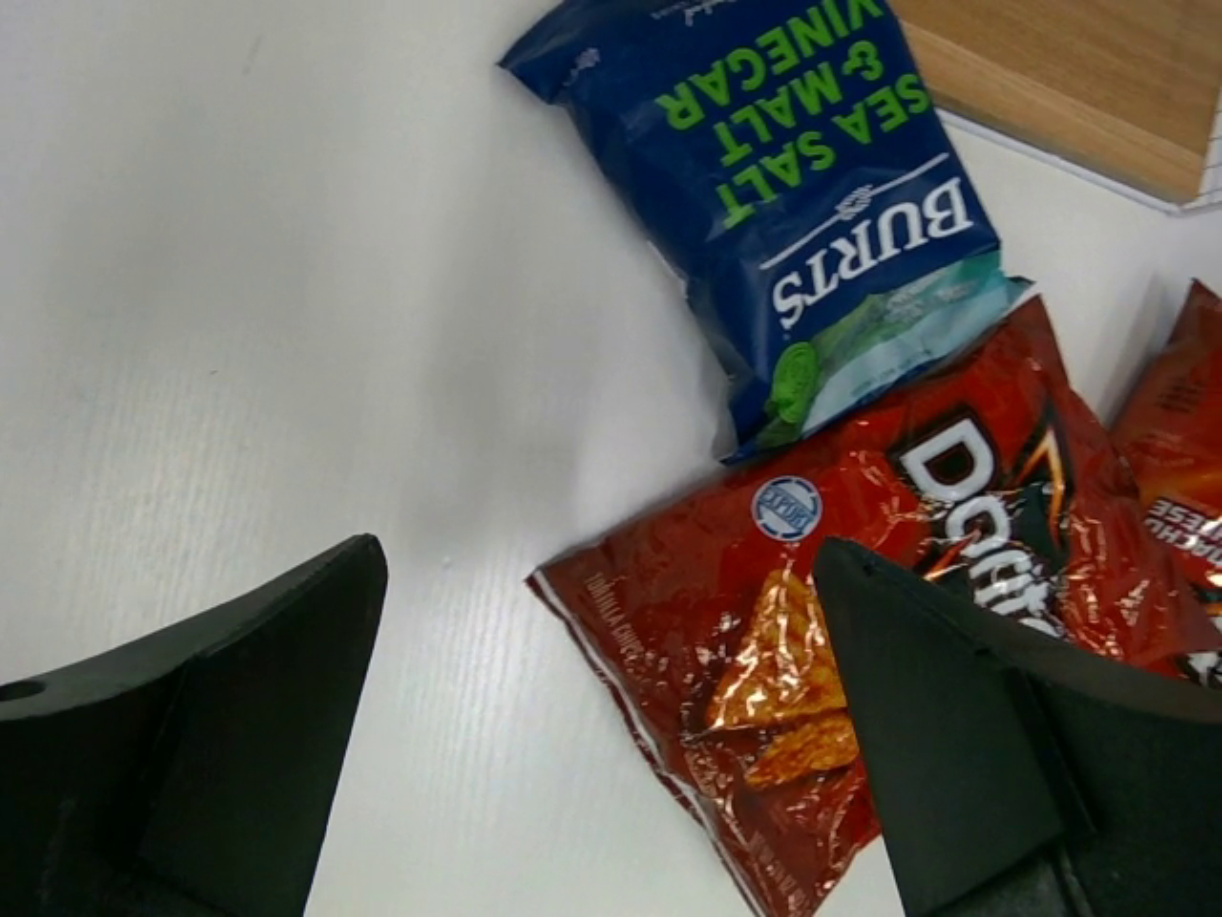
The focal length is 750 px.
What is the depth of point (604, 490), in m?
0.280
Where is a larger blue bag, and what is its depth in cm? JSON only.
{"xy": [770, 134], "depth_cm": 23.5}
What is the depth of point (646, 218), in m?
0.250
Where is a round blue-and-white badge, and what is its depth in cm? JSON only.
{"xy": [787, 507], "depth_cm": 26.8}
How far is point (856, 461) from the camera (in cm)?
27.2
